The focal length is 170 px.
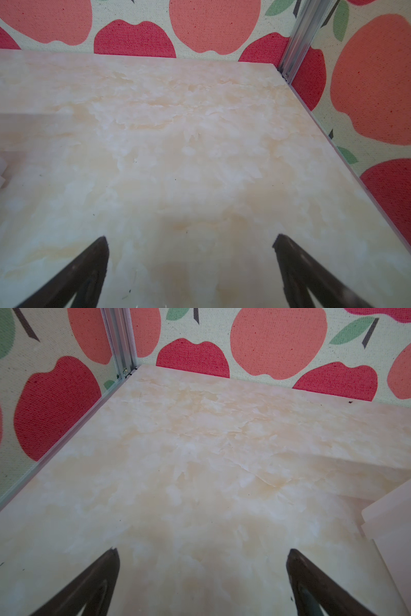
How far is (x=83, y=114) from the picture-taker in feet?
0.743

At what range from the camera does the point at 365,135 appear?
0.287 m

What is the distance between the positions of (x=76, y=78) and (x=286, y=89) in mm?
378

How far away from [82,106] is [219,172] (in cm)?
21.7

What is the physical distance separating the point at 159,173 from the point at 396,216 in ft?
1.029

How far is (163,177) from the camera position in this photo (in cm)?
18.8

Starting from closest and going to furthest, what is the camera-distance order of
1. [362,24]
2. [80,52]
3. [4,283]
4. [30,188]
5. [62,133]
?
1. [4,283]
2. [30,188]
3. [62,133]
4. [362,24]
5. [80,52]

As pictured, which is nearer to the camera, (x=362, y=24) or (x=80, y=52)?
(x=362, y=24)

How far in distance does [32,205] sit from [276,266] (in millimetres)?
225

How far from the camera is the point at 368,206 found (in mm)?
207

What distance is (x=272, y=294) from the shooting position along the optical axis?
143mm

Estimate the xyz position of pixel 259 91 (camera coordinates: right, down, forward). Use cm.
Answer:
(9.7, -10.8, 32.3)

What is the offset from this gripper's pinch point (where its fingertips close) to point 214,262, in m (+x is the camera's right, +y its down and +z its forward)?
(0.016, 0.038, 0.053)

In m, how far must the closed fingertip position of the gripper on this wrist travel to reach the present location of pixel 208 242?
0.068

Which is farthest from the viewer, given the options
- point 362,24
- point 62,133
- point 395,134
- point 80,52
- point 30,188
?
point 80,52

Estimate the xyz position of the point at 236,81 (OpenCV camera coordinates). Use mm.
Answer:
(58, -132, 335)

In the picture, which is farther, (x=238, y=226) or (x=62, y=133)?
(x=62, y=133)

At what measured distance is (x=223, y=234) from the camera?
0.164 m

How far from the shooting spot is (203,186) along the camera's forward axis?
190 millimetres

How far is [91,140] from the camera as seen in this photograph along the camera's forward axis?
203 millimetres

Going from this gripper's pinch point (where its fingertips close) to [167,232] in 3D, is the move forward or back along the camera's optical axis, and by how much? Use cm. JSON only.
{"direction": "forward", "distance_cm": 6.1}

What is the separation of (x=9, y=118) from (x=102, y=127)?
121 millimetres

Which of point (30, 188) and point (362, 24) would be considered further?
point (362, 24)

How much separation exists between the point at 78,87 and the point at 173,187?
0.231 meters

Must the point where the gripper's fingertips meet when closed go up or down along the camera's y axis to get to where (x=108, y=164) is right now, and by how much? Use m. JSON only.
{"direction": "up", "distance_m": 0.036}

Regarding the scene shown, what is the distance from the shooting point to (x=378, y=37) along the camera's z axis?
0.879 feet

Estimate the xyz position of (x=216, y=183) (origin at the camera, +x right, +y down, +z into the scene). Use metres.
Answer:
(0.011, 0.030, 0.195)
